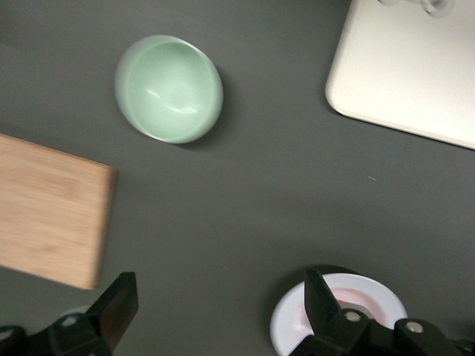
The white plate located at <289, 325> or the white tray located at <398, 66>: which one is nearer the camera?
the white tray
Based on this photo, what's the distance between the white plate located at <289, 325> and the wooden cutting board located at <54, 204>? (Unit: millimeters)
452 mm
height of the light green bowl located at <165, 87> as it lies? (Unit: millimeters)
57 mm
